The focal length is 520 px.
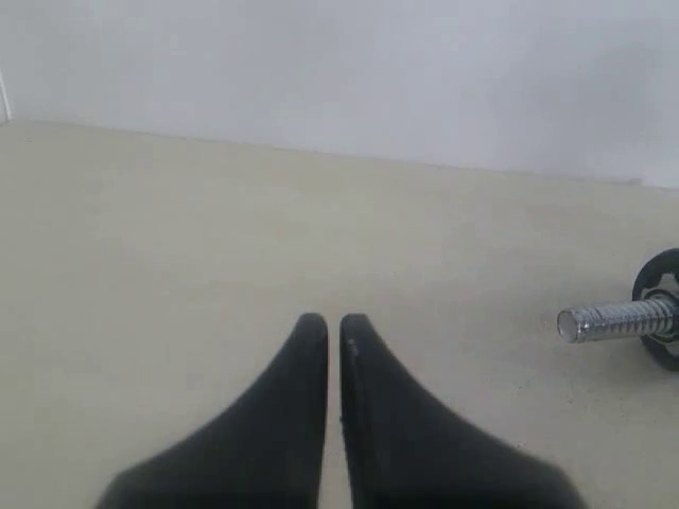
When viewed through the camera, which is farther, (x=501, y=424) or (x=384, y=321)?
(x=384, y=321)

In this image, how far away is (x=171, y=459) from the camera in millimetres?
67

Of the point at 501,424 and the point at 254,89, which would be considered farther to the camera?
the point at 254,89

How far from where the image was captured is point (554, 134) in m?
0.664

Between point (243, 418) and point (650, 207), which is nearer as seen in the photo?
point (243, 418)

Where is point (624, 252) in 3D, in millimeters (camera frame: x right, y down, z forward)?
(308, 24, 566)

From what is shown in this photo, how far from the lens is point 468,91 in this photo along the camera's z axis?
637 millimetres

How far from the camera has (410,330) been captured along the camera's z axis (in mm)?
414

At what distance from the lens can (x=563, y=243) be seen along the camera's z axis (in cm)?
56.8

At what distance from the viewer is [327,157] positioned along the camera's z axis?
0.692 m

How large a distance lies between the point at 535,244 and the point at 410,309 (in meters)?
0.198

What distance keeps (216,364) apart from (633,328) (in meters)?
0.291

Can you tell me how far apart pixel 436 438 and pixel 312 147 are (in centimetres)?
63.7

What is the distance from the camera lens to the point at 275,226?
525 millimetres

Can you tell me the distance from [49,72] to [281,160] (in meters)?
0.309

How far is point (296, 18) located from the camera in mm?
600

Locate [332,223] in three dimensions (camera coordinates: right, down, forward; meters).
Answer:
(-0.005, -0.008, 0.545)

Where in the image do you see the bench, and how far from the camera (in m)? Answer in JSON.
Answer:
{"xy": [159, 233], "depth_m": 0.488}
